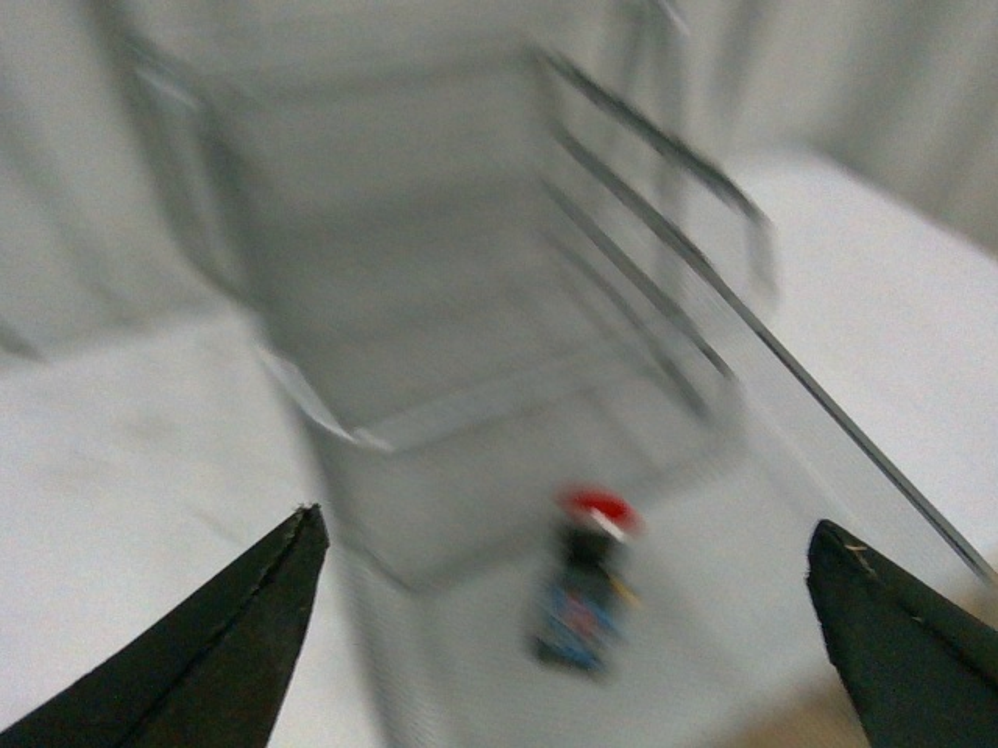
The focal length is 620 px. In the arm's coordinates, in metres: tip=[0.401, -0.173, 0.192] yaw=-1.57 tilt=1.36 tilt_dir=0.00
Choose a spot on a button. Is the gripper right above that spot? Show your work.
Button: pixel (601, 507)
Where the gripper would land: below the image
Offset right in the image ≈ 0.039 m
Offset up in the image ≈ 0.123 m
Image right, in the arm's axes = (cos(yaw), sin(yaw)) = (cos(-1.57), sin(-1.57)) = (0.001, -1.000)
Image up, in the arm's axes = (-sin(yaw), cos(yaw)) = (1.000, 0.001)
Move = offset right × image right + offset up × image up = 0.039 × (0.001, -1.000) + 0.123 × (1.000, 0.001) = (0.123, -0.039) m
Goal = tip + move = (0.401, -0.173) + (0.123, -0.039) = (0.524, -0.212) m
Length of the move = √(0.123² + (-0.039)²) = 0.129 m
Lined up (within 0.02 m)? 0.129 ≥ 0.02, so no
